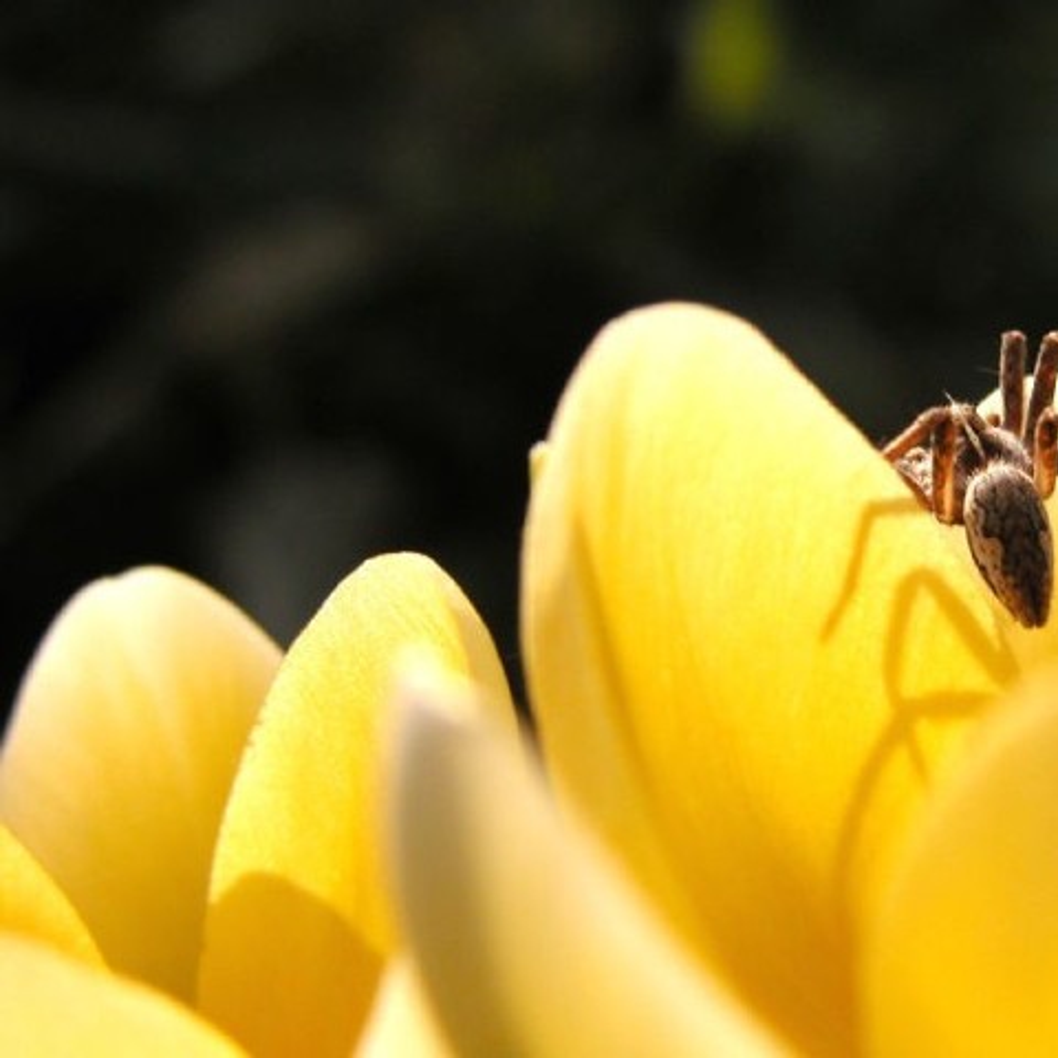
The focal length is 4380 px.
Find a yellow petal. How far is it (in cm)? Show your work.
Pixel: (741, 644)
Edges: (668, 307), (827, 1048)
Apparent size = sqrt((827 - 668)^2 + (1048 - 307)^2) = 758 px
Physical size ≈ 2.4 cm
Depth = focal length * physical size / apparent size = 4380 * 2.4 / 758 = 13.9 cm
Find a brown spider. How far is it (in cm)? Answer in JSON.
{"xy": [1030, 468], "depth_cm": 18.4}
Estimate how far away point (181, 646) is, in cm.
15.4
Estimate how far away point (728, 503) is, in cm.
13.9
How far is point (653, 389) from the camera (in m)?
0.136
